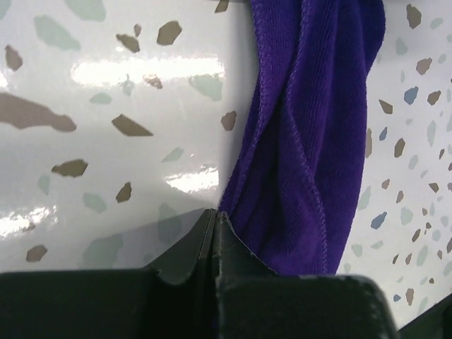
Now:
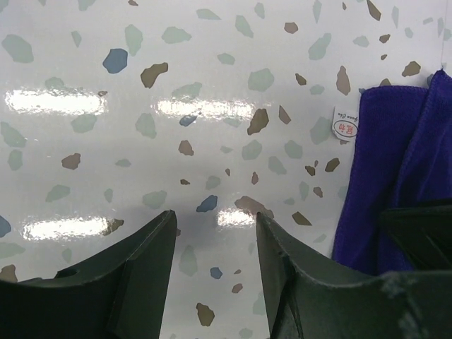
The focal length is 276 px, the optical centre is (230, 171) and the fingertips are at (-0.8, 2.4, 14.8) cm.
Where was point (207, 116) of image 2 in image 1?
out of view
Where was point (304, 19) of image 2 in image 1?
out of view
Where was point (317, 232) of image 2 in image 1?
[167, 146]
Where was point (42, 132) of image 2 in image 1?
out of view
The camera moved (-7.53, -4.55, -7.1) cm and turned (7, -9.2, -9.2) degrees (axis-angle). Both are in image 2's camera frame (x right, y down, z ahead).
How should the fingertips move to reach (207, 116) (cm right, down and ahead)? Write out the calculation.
Same point in image 1: out of view, so can't triangulate
Estimated depth ≈ 17.8 cm
Right of the camera = (x - centre x) · depth / focal length = (207 - 230) · 17.8 / 276 = -1.5 cm
Down from the camera = (y - centre y) · depth / focal length = (116 - 171) · 17.8 / 276 = -3.5 cm
Offset = (right, down, depth) - fingertips = (-1.5, -3.5, 17.8) - (-0.8, 2.4, 14.8) = (-0.7, -5.9, 3.0) cm
Between the fingers? no
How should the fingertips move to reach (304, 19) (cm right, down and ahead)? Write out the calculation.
Same point in image 1: out of view, so can't triangulate
Estimated depth ≈ 19.0 cm
Right of the camera ≈ 5.2 cm
Down from the camera ≈ -10.6 cm
Offset = (right, down, depth) - fingertips = (5.2, -10.6, 19.0) - (-0.8, 2.4, 14.8) = (6.0, -13.0, 4.2) cm
Between the fingers? no
